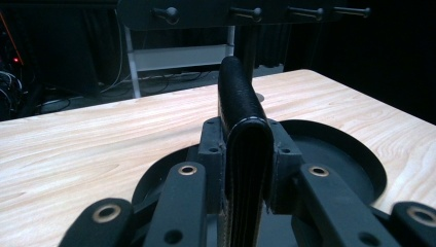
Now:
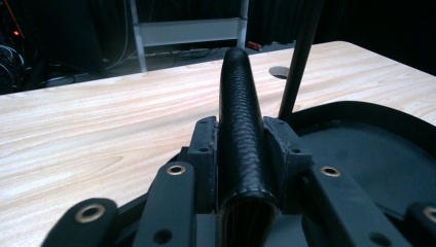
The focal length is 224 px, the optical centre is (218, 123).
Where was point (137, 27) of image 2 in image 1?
[131, 54]
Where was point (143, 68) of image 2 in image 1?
[136, 92]
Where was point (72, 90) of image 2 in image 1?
[77, 113]
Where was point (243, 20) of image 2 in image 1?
[230, 46]
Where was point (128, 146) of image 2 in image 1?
[123, 157]
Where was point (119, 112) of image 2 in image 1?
[116, 131]
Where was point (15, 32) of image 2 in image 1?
[15, 59]
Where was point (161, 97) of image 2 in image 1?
[150, 118]
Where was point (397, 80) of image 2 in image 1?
[344, 102]
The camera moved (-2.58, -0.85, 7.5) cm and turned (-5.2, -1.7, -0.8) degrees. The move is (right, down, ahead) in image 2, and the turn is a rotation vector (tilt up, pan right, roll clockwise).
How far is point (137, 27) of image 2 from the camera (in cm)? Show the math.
In image 1: (131, 54)
Lens distortion: small
With the camera's turn undone = (131, 54) rotated by (5.2, 1.7, 0.8) degrees = (137, 31)
Disparity in y = 31 - 27 = 4 px, too small to triangulate
Estimated depth ≈ 138.0 cm
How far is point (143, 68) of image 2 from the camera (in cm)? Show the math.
In image 1: (136, 92)
Lens distortion: small
With the camera's turn undone = (136, 92) rotated by (5.2, 1.7, 0.8) degrees = (143, 70)
Disparity in y = 70 - 68 = 2 px, too small to triangulate
Estimated depth ≈ 152.1 cm
